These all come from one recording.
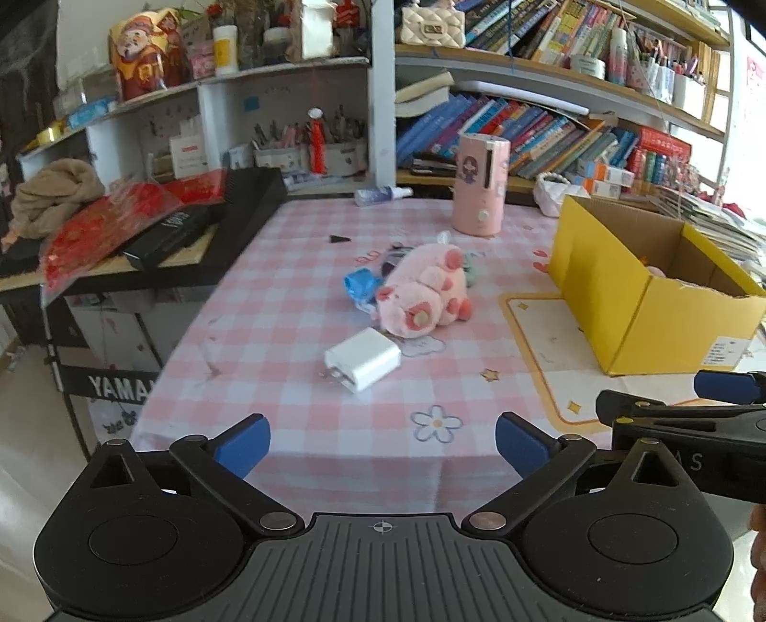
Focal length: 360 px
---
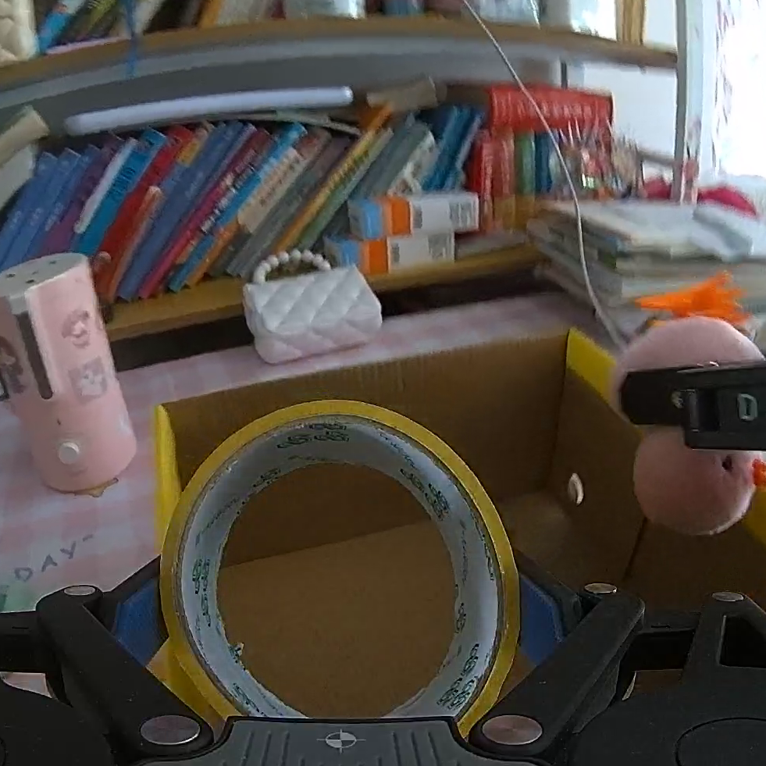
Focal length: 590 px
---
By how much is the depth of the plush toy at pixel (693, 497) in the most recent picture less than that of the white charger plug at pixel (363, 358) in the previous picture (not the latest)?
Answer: 5.6 inches
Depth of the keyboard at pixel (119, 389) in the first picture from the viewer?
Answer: 32.6 inches
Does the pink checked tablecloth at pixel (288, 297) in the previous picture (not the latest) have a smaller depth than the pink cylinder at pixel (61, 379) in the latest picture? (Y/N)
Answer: N
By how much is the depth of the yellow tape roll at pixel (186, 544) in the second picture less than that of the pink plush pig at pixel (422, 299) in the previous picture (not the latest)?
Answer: 8.3 inches
